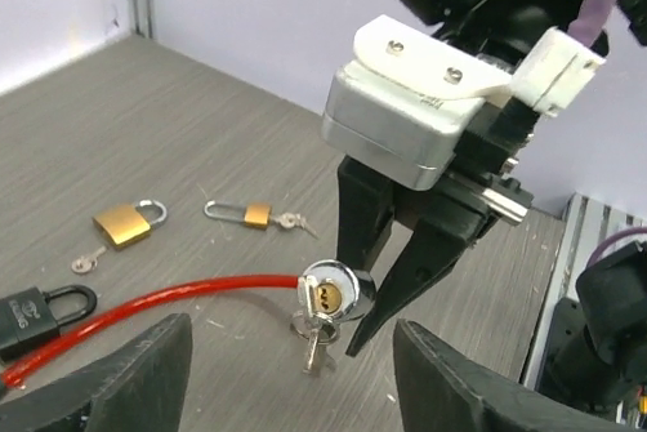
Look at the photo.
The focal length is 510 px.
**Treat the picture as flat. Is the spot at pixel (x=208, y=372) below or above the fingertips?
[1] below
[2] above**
[1] below

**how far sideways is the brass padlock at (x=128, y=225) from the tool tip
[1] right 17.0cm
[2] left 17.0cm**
[2] left 17.0cm

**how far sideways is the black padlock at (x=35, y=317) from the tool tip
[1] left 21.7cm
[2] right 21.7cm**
[1] left 21.7cm

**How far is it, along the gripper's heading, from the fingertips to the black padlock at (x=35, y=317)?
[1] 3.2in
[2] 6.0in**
[2] 6.0in

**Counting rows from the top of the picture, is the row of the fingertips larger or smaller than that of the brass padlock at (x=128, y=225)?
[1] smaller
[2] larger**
[2] larger

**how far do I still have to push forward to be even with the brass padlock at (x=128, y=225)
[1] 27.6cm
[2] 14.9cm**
[1] 27.6cm

